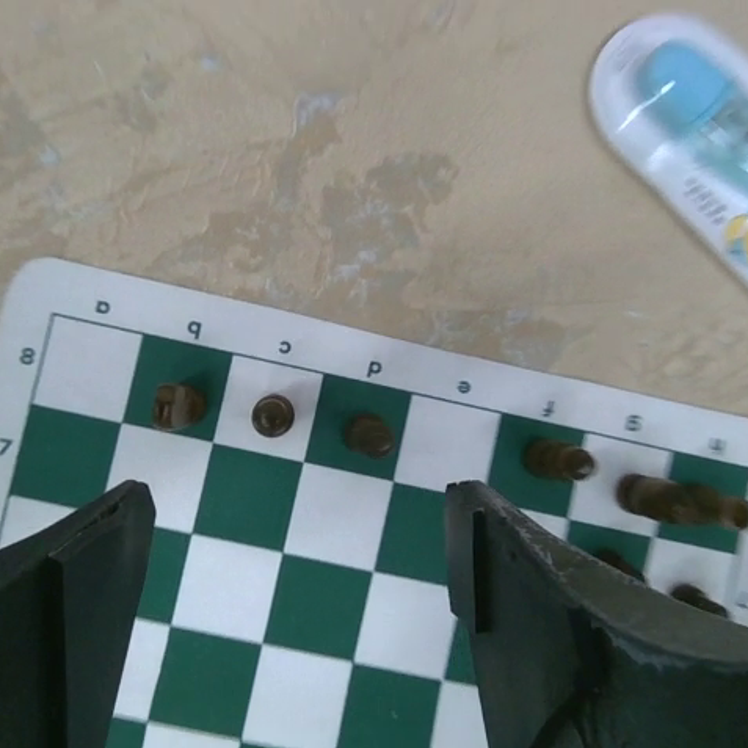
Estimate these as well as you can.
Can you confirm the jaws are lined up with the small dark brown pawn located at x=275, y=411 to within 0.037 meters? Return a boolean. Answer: false
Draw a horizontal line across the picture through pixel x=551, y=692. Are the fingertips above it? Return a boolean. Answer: true
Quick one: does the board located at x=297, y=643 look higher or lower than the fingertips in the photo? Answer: lower
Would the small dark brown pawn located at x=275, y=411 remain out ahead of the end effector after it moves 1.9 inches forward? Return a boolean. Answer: true
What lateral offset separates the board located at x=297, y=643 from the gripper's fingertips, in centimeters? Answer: left: 1.0
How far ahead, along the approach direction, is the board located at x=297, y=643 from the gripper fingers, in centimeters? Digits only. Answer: 2.3
